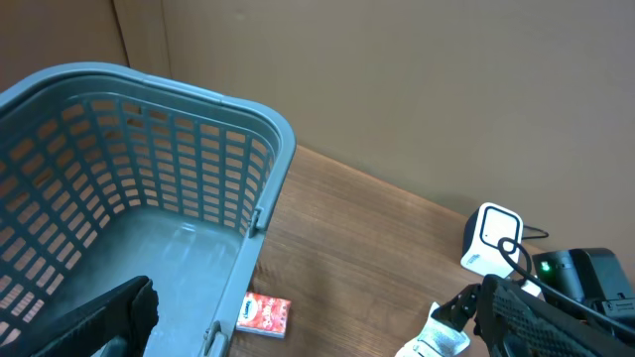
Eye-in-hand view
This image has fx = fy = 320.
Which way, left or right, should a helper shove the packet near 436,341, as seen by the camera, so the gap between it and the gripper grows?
right
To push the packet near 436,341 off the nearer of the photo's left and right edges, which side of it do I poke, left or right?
left
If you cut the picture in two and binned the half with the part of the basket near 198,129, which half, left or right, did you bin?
left
